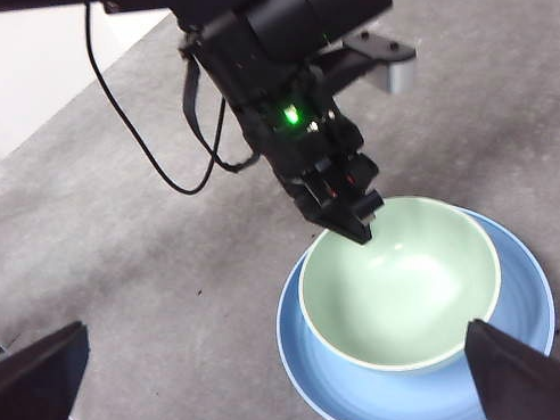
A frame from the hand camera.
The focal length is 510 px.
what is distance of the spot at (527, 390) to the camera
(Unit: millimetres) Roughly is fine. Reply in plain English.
I'd estimate 96 mm.
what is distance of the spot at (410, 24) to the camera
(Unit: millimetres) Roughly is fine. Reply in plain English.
I'd estimate 657 mm.
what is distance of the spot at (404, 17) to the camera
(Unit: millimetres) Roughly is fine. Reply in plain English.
I'd estimate 672 mm.
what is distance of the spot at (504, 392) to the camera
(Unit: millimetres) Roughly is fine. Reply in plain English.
I'd estimate 104 mm.
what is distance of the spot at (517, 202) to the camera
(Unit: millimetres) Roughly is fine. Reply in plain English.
I'd estimate 437 mm.
